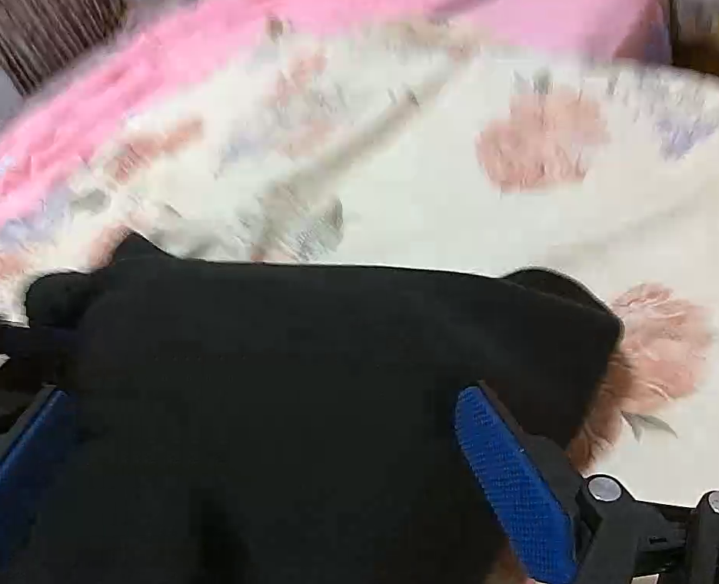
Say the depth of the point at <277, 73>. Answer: 56 cm.
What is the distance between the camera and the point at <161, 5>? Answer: 276 cm.
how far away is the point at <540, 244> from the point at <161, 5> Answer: 355 cm.
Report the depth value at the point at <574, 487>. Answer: 8 cm.
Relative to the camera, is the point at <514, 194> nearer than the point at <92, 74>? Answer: Yep.
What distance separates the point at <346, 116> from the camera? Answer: 40 cm.
